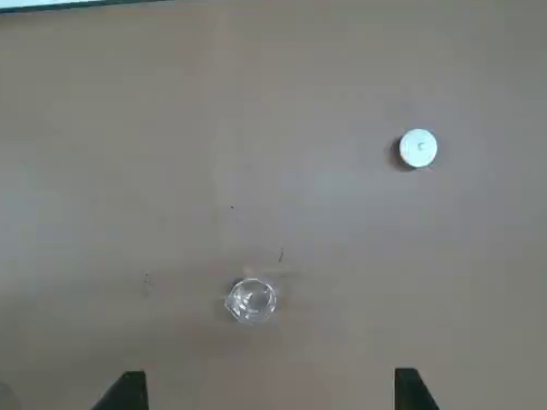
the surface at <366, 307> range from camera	0.59 m
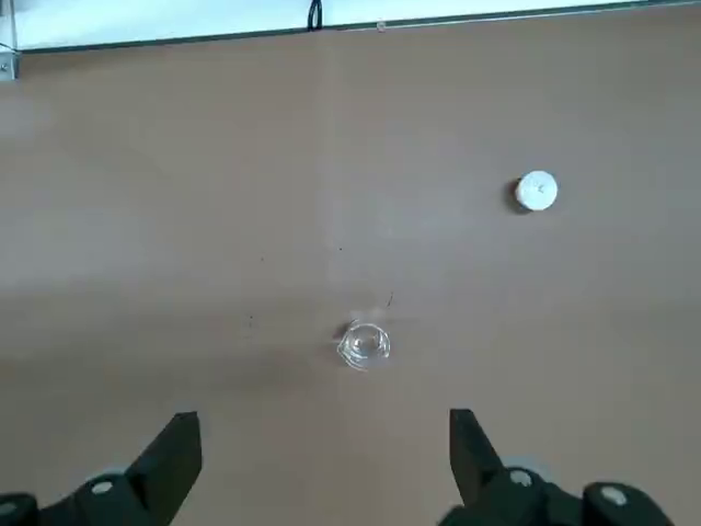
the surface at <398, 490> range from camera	0.59 m
